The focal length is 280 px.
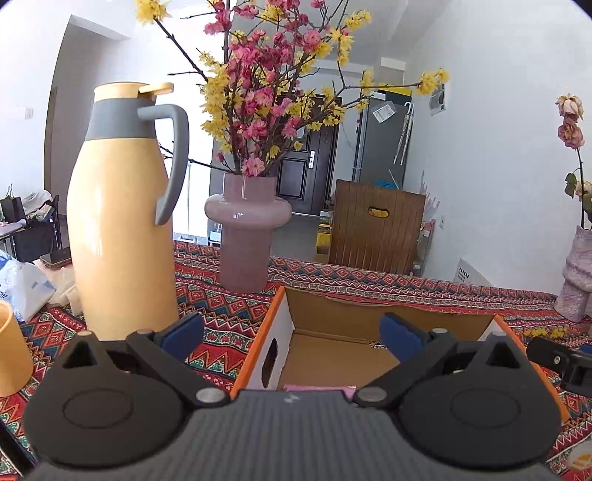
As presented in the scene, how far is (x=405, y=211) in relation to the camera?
1093 mm

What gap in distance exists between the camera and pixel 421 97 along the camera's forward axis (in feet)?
7.388

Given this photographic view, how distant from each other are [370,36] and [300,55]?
3.196 meters

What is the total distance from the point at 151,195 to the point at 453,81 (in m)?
2.185

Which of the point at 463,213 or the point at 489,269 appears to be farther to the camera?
the point at 463,213

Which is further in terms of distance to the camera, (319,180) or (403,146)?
(319,180)

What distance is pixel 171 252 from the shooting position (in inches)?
12.36

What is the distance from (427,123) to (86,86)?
152.31 inches

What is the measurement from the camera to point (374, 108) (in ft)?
8.618

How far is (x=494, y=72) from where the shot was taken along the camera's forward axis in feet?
3.181

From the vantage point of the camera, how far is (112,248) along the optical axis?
24.1 cm

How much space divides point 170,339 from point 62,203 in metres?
4.048

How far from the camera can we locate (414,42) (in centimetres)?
224.4

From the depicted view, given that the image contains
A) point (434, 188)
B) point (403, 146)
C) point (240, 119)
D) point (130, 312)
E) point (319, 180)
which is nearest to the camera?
point (130, 312)

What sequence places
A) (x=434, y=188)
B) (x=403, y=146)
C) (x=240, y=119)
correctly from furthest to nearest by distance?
(x=403, y=146) → (x=434, y=188) → (x=240, y=119)

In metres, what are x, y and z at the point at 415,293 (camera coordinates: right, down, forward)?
(0.261, 0.099, 0.542)

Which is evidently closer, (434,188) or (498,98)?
(498,98)

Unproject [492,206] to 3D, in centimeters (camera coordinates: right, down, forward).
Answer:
(101.0, -20.3, 112.1)

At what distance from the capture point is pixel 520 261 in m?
0.862

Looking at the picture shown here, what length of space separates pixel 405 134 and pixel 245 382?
306.2 centimetres

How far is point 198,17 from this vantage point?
210.3 centimetres

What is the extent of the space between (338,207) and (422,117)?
1869 millimetres

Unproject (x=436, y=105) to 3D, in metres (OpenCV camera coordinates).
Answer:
(1.194, -1.171, 1.851)
